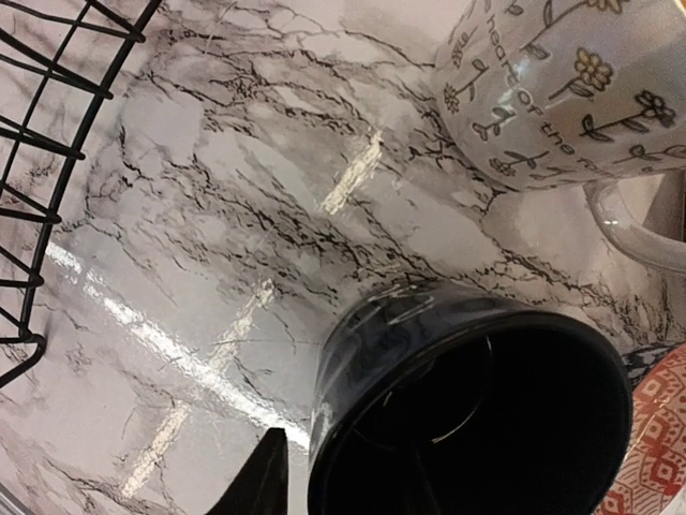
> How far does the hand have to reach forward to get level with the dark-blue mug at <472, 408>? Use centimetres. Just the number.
4.2
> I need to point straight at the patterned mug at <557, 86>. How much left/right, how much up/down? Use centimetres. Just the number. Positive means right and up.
5.3, 9.3
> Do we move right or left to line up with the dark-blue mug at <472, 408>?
right
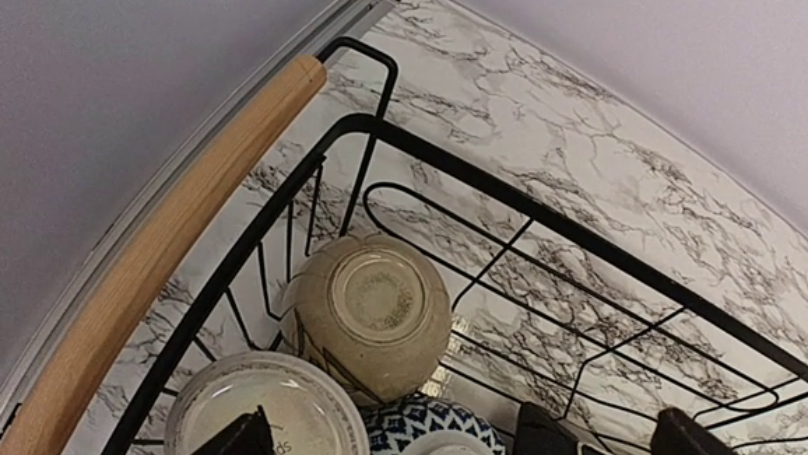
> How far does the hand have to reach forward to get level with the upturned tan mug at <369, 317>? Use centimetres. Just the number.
14.5
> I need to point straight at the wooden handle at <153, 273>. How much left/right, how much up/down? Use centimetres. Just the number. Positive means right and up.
-9.5, 1.4
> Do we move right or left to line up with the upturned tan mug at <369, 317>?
left
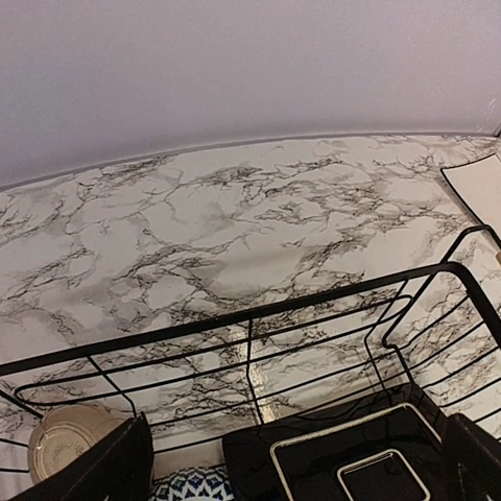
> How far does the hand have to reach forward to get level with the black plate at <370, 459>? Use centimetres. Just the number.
9.6
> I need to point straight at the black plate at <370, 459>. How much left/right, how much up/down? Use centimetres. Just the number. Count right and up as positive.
6.1, -16.5
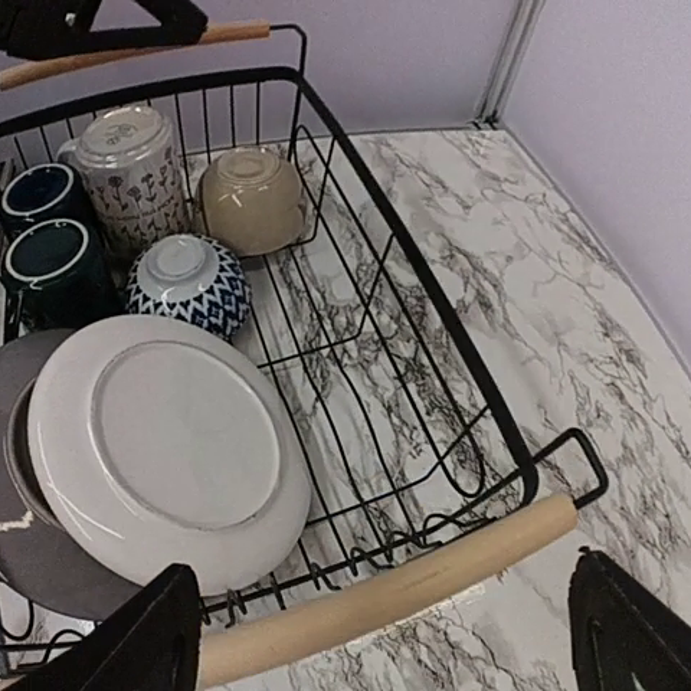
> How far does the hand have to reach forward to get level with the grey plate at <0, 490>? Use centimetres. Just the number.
9.5
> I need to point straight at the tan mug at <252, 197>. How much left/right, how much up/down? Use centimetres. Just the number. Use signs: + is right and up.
-10.8, 2.1
